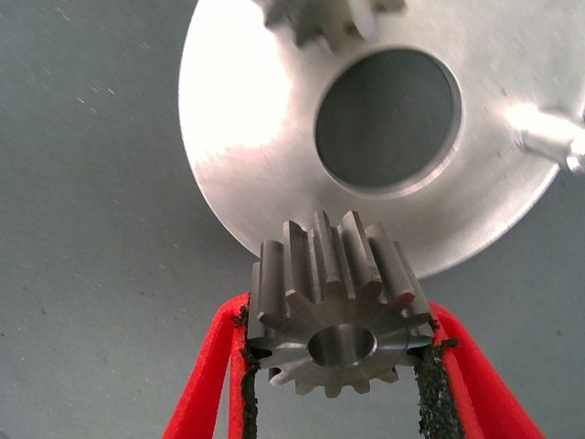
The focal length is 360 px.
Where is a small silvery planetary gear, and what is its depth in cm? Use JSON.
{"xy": [340, 313], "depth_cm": 7.4}
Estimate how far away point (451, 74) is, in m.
0.117
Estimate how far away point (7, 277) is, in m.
0.146
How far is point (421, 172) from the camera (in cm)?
13.4
